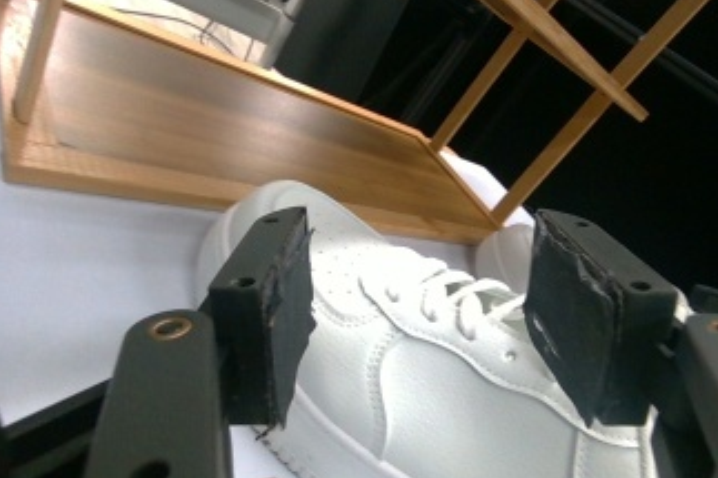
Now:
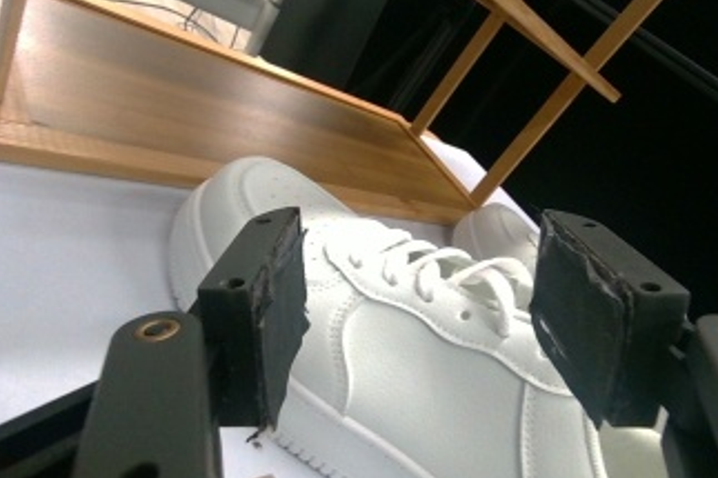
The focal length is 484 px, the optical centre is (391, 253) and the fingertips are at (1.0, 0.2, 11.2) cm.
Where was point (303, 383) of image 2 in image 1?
[339, 425]
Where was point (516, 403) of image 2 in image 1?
[568, 453]
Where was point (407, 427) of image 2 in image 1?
[449, 475]
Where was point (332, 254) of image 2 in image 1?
[368, 287]
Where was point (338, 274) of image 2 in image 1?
[375, 308]
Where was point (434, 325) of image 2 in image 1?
[477, 365]
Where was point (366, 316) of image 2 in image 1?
[405, 354]
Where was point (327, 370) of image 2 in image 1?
[364, 411]
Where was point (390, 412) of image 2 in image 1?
[430, 458]
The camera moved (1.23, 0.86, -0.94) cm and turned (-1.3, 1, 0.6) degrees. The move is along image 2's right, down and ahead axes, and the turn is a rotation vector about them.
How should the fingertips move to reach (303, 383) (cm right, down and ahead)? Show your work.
Match in image 1: (339, 425)
Lens distortion: small
Corrected for the turn = (339, 425) rotated by (1.3, -1, -0.6) degrees = (333, 414)
Shift in y = 414 − 383 = 31 px
Pixels from centre = 414 − 253 = 161 px
Depth = (focal length × move down − pixels from centre × move ahead) ÷ shift = (484 × 0.86 − 161 × (-0.94)) ÷ 31 = (416.24 − (-151.34)) ÷ 31 = 567.58 ÷ 31 = 18.3 cm
Right of the camera = (x − centre x) × depth ÷ focal length = (303 − 391) × 18.3 ÷ 484 = -3.3 cm
Down from the camera = (y − centre y) × depth ÷ focal length = (383 − 253) × 18.3 ÷ 484 = 4.9 cm
Offset = (right, down, depth) − fingertips = (-3.3, 4.9, 18.3) − (1.0, 0.2, 11.2) = (-4.3, 4.7, 7.1) cm
Would closing now pinch that exact spot? no
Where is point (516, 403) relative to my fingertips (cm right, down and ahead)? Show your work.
Match in image 1: (568, 453)
Lens distortion: small
Corrected for the turn = (568, 453) rotated by (1.3, -1, -0.6) degrees = (559, 437)
Shift in x = 559 − 516 = 43 px
Pixels from centre = 559 − 391 = 168 px
Depth = (focal length × move right − pixels from centre × move ahead) ÷ shift = (484 × 1.23 − 168 × (-0.94)) ÷ 43 = (595.32 − (-157.92)) ÷ 43 = 753.24 ÷ 43 = 17.5 cm
Right of the camera = (x − centre x) × depth ÷ focal length = (516 − 391) × 17.5 ÷ 484 = 4.5 cm
Down from the camera = (y − centre y) × depth ÷ focal length = (403 − 253) × 17.5 ÷ 484 = 5.4 cm
Offset = (right, down, depth) − fingertips = (4.5, 5.4, 17.5) − (1.0, 0.2, 11.2) = (3.5, 5.2, 6.3) cm
Would closing now pinch that exact spot? no
